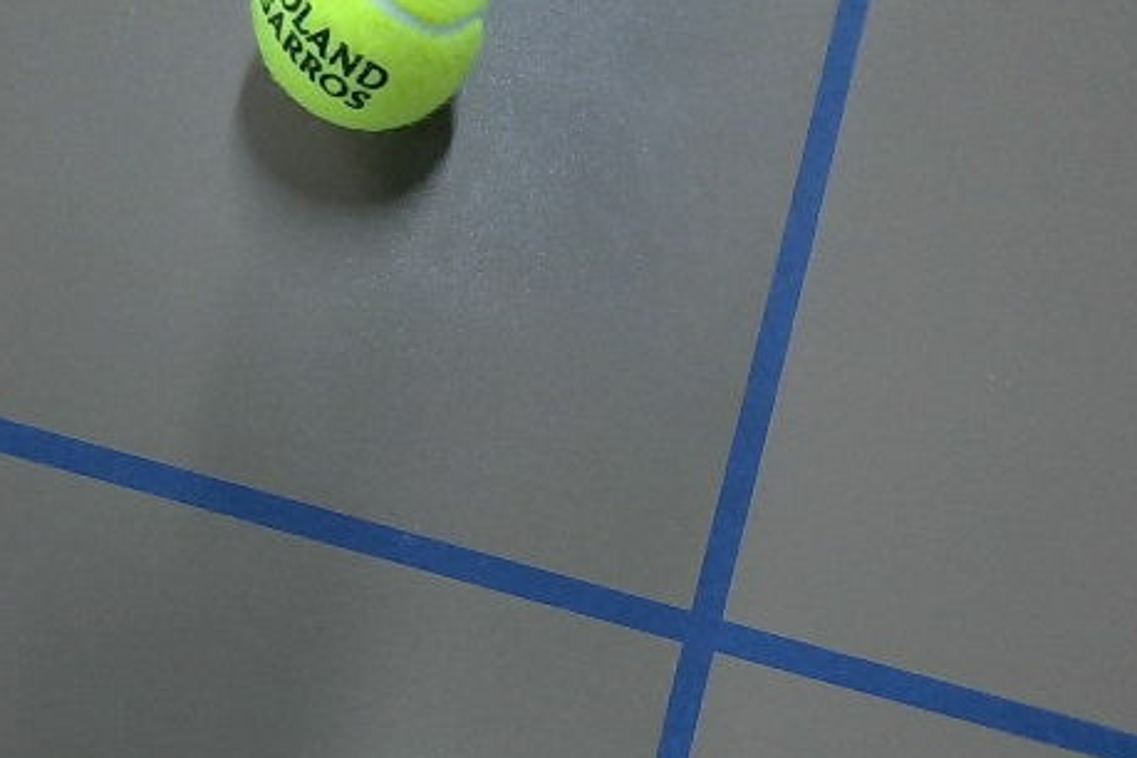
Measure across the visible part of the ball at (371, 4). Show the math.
Actual size ~ 6.6 cm
Edges: (253, 4), (486, 4)
Size in the image = 486 - 253 = 233 px
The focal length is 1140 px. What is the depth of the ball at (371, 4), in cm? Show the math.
Depth = focal length * actual size / size in the image = 1140 * 6.6 / 233 = 32.3 cm
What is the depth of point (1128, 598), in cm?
36.5
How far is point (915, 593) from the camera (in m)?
0.361
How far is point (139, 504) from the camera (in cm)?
34.8
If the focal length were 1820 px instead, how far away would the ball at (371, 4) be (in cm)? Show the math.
Depth = focal length * actual size / size in the image = 1820 * 6.6 / 233 = 51.6 cm
